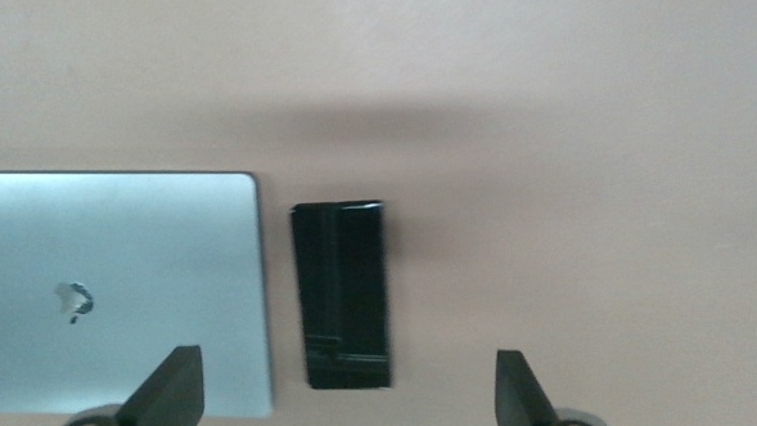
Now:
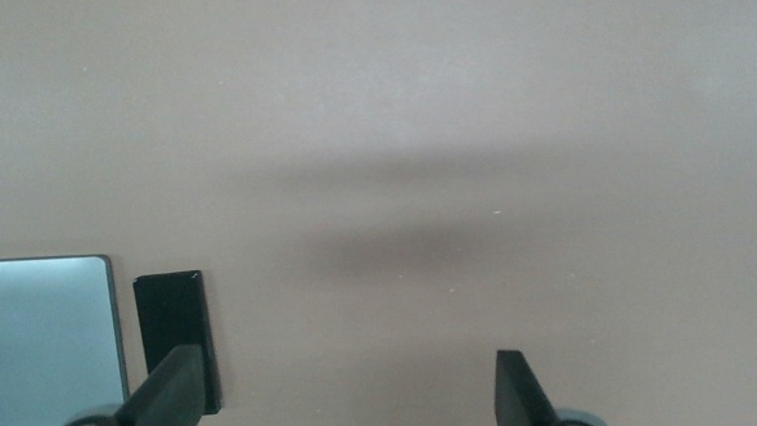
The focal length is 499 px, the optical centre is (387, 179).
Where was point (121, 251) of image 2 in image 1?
[269, 170]
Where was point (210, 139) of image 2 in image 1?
[414, 14]
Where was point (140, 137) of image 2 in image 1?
[314, 5]
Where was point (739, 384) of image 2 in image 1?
out of view
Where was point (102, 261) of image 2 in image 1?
[249, 181]
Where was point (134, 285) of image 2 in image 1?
[291, 215]
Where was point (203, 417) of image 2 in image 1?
[366, 390]
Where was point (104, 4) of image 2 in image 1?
out of view
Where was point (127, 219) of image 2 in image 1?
[286, 124]
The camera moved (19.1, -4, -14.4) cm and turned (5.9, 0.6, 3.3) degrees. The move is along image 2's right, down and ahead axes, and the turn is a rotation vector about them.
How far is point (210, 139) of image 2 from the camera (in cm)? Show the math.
Match in image 1: (414, 14)
Lens distortion: small
With the camera's turn undone = (414, 14) rotated by (-5.9, -0.6, -3.3) degrees = (400, 68)
Shift in x = 400 − 210 = 190 px
Pixels from centre = 400 − 387 = 13 px
Depth = (focal length × move right − pixels from centre × move ahead) ÷ shift = (499 × 19.1 − 13 × (-14.4)) ÷ 190 = (9530.9 − (-187.2)) ÷ 190 = 9718.1 ÷ 190 = 51.1 cm
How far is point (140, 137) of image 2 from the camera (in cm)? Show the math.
Match in image 1: (314, 5)
Lens distortion: small
With the camera's turn undone = (314, 5) rotated by (-5.9, -0.6, -3.3) degrees = (303, 65)
Shift in x = 303 − 140 = 163 px
Pixels from centre = 303 − 387 = -84 px
Depth = (focal length × move right − pixels from centre × move ahead) ÷ shift = (499 × 19.1 − (-84) × (-14.4)) ÷ 163 = (9530.9 − 1209.6) ÷ 163 = 8321.3 ÷ 163 = 51.1 cm
